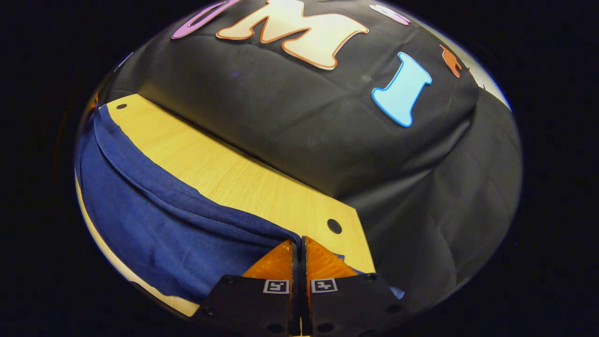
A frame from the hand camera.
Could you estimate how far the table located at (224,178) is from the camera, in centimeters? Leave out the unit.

32.2

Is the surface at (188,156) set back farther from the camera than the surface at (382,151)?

no

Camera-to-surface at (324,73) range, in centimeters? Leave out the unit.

28.4

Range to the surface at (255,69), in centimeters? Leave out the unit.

26.7

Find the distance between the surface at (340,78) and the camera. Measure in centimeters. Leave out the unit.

29.1

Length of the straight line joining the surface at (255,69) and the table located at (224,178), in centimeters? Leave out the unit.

31.3

